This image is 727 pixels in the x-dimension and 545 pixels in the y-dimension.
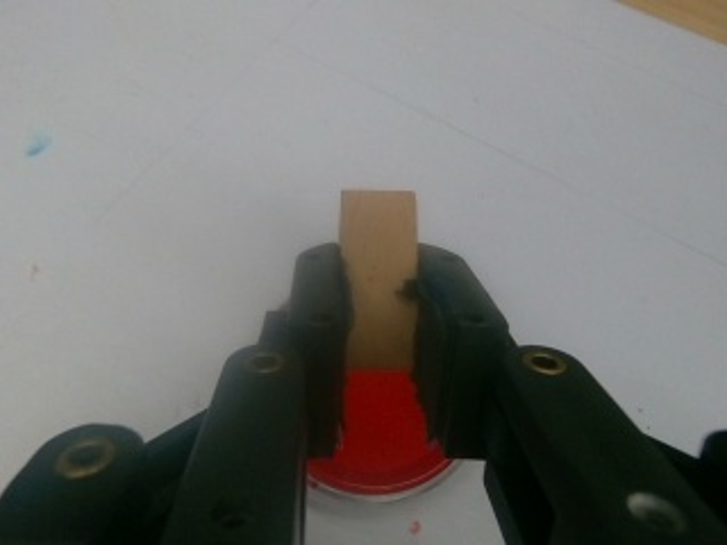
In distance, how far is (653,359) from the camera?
0.674 ft

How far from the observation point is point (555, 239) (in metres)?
0.224

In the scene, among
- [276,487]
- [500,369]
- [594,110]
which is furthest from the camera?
[594,110]

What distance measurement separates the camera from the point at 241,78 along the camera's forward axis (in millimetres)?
240

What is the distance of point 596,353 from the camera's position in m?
0.203

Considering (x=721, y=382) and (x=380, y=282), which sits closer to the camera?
(x=380, y=282)

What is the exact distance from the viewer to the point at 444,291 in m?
0.086

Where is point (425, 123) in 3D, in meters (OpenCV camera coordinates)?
(0.030, -0.073, 0.243)

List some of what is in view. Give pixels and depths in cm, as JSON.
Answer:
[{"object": "tan wooden stamp block", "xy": [378, 266], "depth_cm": 9.7}]

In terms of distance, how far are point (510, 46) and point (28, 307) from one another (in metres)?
0.268

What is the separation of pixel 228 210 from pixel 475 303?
148 mm

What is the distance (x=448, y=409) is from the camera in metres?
0.079

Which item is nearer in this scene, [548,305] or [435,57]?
[548,305]

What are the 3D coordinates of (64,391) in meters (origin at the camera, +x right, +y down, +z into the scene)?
(-0.104, 0.041, 0.165)

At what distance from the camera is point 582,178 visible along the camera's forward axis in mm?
243

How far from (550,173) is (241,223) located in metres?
0.148

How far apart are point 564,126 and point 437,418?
0.220 metres

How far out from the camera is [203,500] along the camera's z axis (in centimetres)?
4.9
